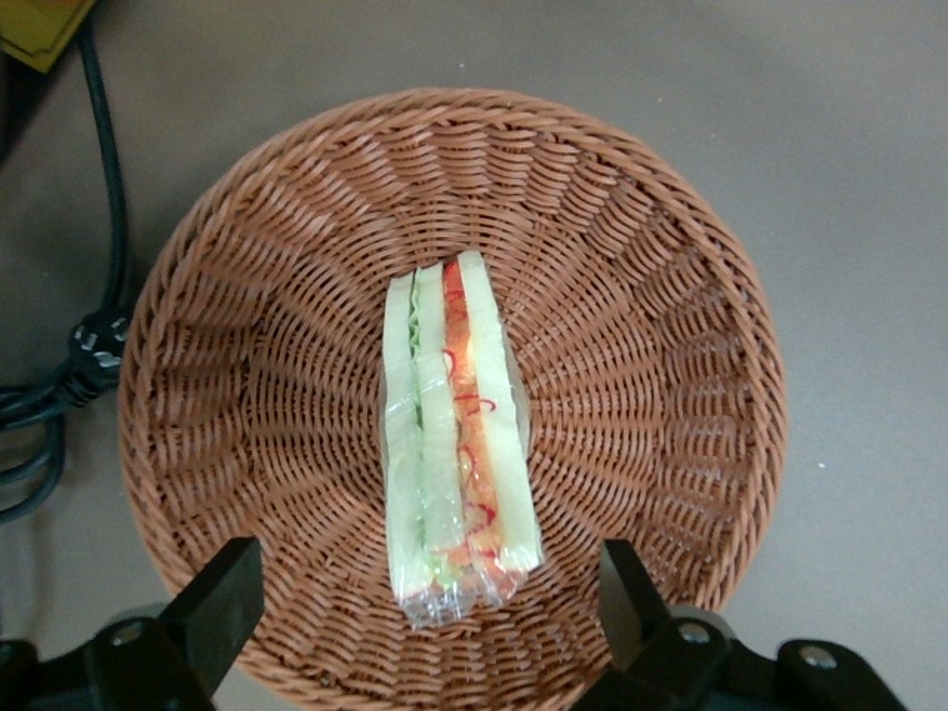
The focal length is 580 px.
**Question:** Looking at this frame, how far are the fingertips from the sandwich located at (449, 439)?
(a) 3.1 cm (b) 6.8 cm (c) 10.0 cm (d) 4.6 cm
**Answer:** d

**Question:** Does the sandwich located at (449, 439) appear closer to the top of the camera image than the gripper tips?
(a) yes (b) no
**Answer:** a

